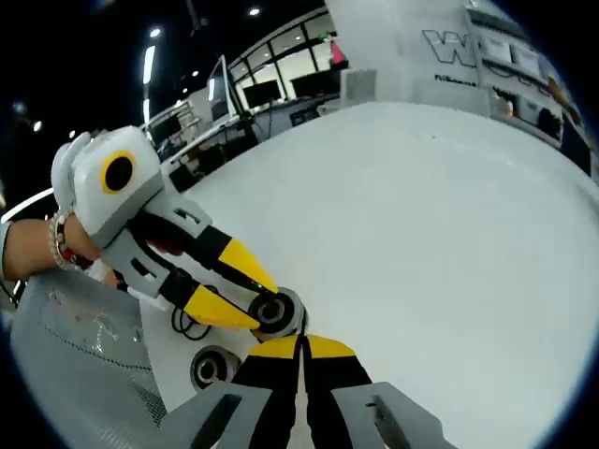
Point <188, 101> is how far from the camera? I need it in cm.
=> Estimated at 335.1 cm.
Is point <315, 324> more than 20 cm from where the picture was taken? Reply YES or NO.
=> NO
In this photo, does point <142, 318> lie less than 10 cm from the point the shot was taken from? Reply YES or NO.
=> NO
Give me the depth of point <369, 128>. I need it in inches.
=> Roughly 16.7 in from the viewpoint.
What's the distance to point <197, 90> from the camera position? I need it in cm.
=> Roughly 327.4 cm.
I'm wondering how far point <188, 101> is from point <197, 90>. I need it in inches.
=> About 13.6 in, straight-line.
